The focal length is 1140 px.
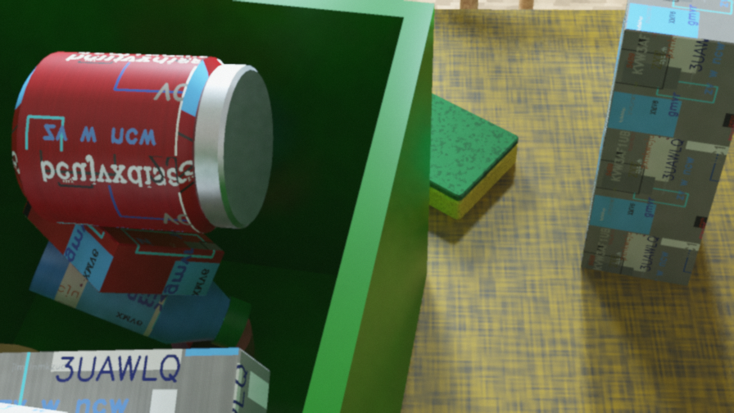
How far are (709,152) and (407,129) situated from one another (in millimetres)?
212

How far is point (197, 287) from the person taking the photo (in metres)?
0.617

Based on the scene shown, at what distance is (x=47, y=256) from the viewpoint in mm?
631

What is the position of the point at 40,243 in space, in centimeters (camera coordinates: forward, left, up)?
(73.5, 21.0, -2.4)

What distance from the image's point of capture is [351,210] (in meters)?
0.694

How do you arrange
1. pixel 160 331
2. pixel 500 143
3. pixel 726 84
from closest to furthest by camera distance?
pixel 726 84
pixel 160 331
pixel 500 143

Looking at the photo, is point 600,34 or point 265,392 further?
point 600,34

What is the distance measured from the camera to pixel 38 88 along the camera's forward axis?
52.9 cm

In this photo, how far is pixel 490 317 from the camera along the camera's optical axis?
2.369ft

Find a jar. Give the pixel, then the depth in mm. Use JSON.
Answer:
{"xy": [143, 142], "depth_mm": 512}

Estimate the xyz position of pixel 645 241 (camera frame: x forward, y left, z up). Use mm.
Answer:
(714, -175, -22)

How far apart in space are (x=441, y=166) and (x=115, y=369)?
35.4 centimetres

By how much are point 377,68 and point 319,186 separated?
10.4 cm

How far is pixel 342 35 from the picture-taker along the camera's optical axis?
1.948 ft

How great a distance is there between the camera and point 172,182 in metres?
0.514

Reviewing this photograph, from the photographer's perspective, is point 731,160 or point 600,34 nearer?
point 731,160

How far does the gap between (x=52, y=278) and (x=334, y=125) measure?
0.587 feet

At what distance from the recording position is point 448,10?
93.3 centimetres
